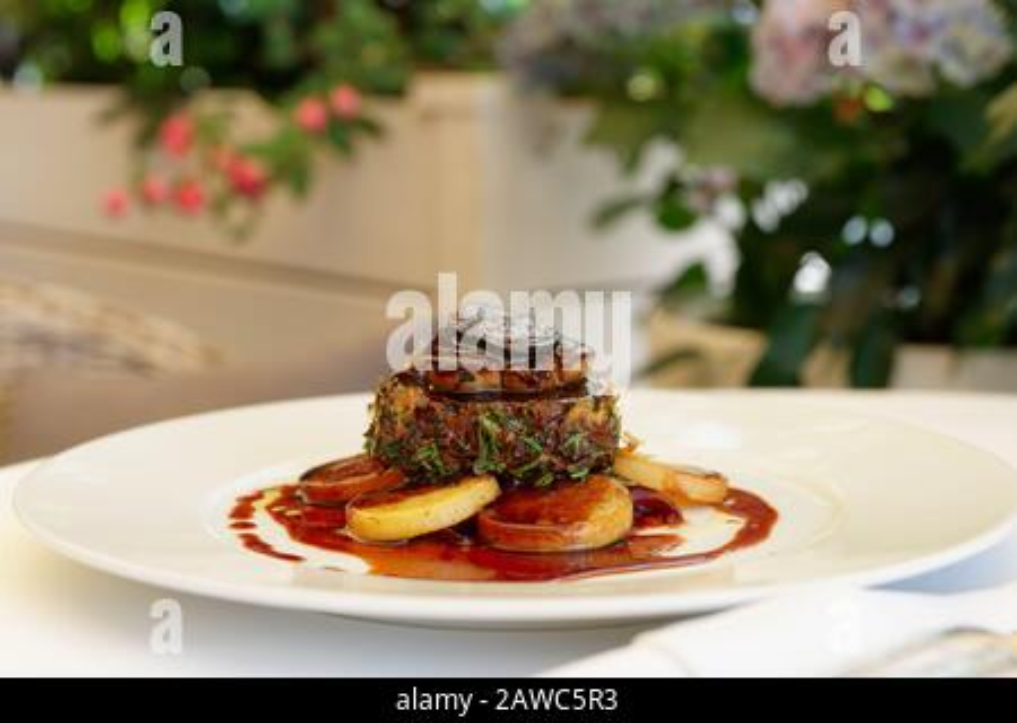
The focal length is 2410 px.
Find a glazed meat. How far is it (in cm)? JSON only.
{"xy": [491, 432], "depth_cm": 71.5}
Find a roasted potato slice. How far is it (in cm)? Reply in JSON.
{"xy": [559, 516], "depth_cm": 69.5}
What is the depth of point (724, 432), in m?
0.858
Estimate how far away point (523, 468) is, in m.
0.719
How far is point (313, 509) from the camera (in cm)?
75.4
